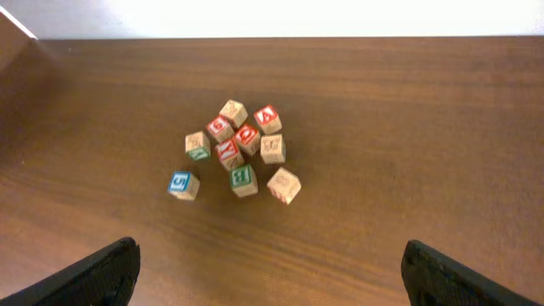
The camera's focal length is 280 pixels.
Looking through the camera, the point at (119, 166) is about 49.0 cm away.
The estimated depth of the point at (140, 132) from the camera is 53.0 cm.
Of the two, the point at (59, 12) and the point at (233, 166), the farther is the point at (59, 12).
The camera's distance to the point at (196, 40) comes out to 67.3 cm.
Checking the point at (264, 153) against the point at (157, 165), the farther from the camera turns out to be the point at (157, 165).
